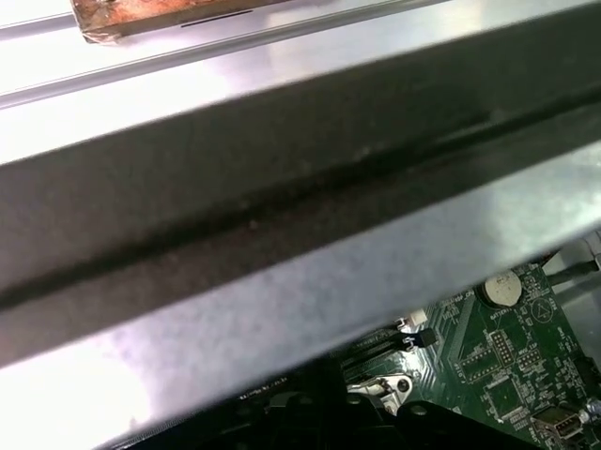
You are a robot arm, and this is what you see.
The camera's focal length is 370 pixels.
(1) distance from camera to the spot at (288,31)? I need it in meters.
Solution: 0.231 m.
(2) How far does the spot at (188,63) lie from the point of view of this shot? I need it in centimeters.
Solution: 21.6 cm.
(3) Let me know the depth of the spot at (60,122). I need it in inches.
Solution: 7.8 in.
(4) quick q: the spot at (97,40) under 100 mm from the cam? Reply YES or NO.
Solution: NO.
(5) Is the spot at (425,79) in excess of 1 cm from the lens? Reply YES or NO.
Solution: YES.
